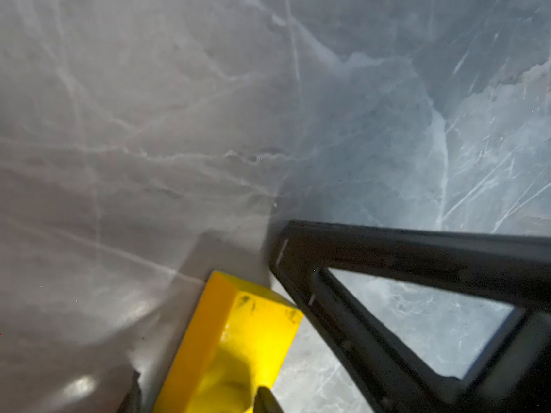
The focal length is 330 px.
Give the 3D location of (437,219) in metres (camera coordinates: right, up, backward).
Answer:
(0.075, -0.006, -0.179)

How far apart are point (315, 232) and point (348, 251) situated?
11 mm

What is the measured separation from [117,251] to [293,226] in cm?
5.5

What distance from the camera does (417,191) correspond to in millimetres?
162

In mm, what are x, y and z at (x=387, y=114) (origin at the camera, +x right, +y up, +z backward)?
(39, 32, -137)

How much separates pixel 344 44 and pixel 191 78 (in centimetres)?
5.6

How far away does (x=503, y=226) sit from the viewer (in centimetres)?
23.2

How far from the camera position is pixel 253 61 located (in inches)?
3.67

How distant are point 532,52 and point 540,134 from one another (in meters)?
0.052

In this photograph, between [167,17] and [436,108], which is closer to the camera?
[167,17]

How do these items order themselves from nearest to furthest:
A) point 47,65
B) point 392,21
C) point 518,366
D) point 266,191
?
point 47,65 < point 518,366 < point 266,191 < point 392,21

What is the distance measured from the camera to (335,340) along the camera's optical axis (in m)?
0.100

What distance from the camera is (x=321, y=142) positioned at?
117 mm

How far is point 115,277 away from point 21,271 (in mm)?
22

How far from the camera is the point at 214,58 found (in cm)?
8.5

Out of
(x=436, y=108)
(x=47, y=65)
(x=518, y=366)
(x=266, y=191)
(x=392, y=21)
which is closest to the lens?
(x=47, y=65)

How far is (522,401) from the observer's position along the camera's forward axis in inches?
3.09

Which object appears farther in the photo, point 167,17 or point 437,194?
point 437,194

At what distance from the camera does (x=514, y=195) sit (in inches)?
9.08

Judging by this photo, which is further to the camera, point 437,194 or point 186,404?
point 437,194

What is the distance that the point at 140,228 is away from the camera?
0.080 m

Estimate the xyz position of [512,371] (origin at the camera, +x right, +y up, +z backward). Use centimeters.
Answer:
(4.9, -3.3, -8.2)

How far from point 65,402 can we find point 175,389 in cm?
3.0
